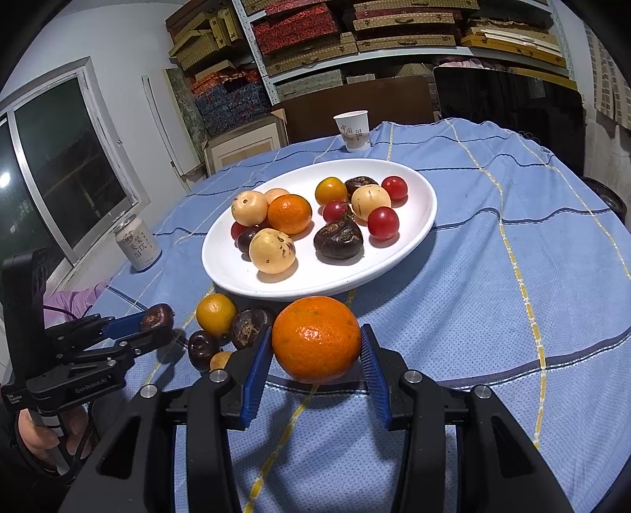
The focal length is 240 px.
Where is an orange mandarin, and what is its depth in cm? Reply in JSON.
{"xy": [316, 339], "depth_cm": 10.4}
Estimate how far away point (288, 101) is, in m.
1.157
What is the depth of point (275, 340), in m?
0.113
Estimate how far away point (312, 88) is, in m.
1.110
